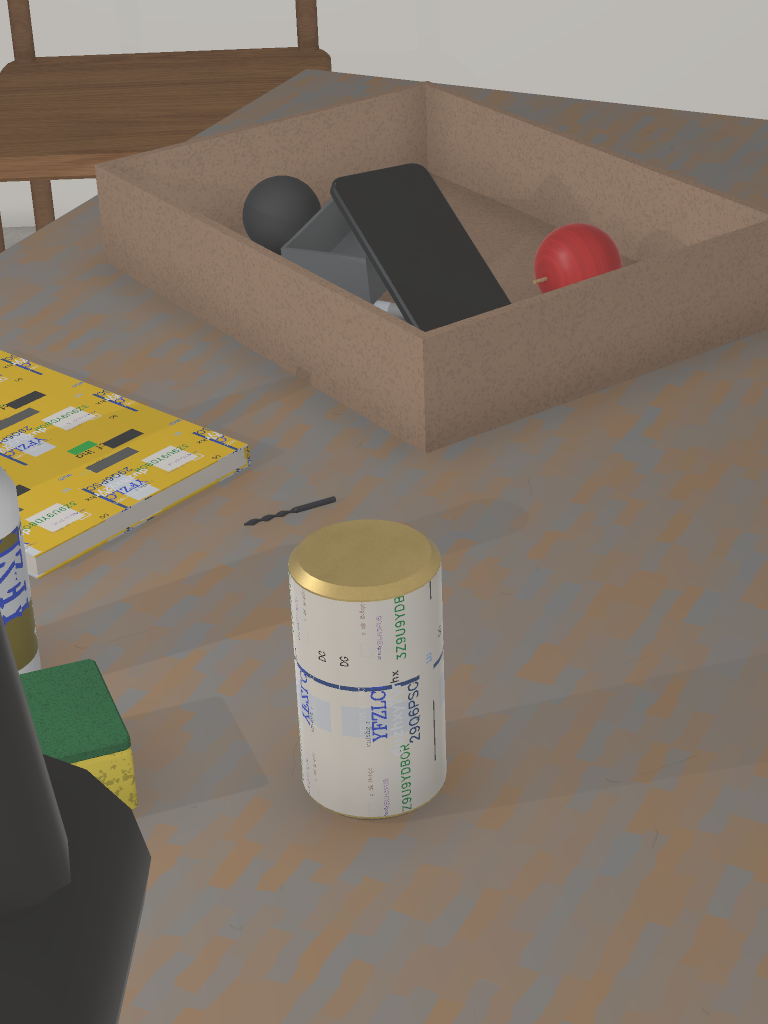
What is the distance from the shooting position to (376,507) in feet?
3.81

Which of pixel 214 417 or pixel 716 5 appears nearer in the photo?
pixel 214 417

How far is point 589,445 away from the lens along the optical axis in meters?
1.22

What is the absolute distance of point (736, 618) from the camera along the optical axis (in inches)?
41.17

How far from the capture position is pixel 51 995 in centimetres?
53.9

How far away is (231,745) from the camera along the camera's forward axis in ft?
3.16

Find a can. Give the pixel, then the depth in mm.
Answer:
(369, 667), 865 mm

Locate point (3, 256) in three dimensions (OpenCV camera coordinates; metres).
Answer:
(-0.285, -0.191, 1.523)

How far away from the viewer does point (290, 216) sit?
1.46 m

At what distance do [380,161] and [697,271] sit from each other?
1.298 ft

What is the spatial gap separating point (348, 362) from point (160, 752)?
14.71 inches

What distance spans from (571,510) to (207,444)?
0.22 metres

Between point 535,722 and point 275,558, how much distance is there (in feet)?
0.69

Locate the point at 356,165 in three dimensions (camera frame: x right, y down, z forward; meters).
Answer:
(-0.022, -0.273, 1.601)

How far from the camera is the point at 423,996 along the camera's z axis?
2.655 ft

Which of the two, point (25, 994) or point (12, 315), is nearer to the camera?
point (25, 994)

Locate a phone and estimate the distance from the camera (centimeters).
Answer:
(417, 245), 135.2 centimeters

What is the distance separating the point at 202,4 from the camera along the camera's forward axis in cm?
329.0

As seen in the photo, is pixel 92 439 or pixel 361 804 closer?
pixel 361 804
